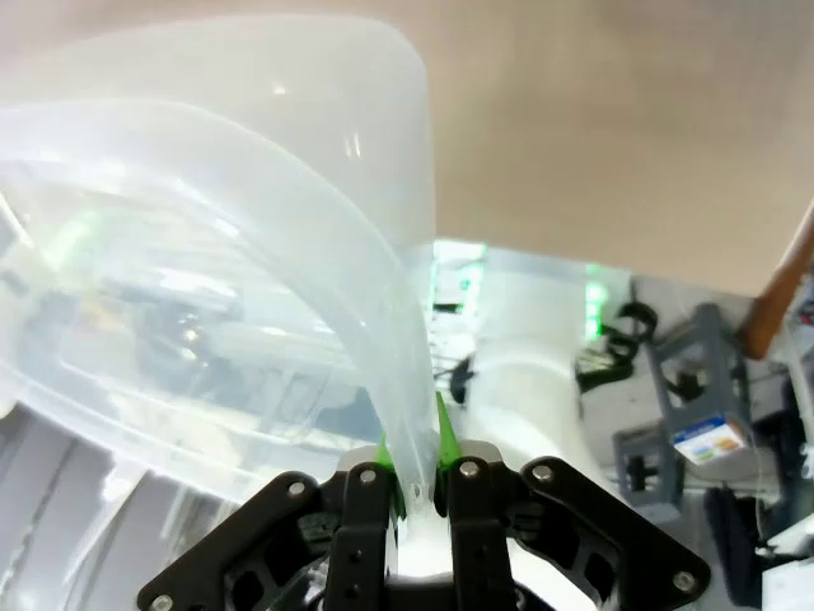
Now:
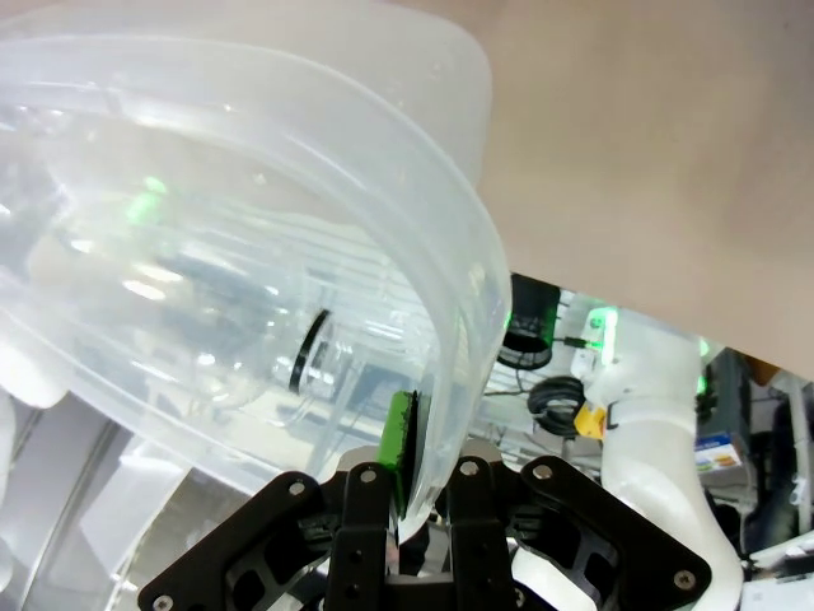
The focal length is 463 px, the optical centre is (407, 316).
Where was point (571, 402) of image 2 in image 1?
hidden
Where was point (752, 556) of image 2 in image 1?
[770, 542]
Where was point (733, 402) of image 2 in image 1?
[724, 382]
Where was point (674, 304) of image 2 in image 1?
[471, 219]
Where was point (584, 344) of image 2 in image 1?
[455, 307]
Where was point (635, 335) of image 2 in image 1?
[498, 284]
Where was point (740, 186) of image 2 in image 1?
[460, 58]
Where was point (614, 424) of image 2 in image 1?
[472, 376]
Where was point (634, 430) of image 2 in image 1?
[487, 378]
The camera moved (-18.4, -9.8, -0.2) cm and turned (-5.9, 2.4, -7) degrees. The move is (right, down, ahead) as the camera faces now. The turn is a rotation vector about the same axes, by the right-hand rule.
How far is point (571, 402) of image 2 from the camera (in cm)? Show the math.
Match in image 1: hidden, so can't triangulate
Depth by eye ≈ 74.5 cm
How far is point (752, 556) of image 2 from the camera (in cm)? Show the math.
Match in image 1: (770, 542)
Lens distortion: too large to triangulate
Depth by eye ≈ 110.8 cm
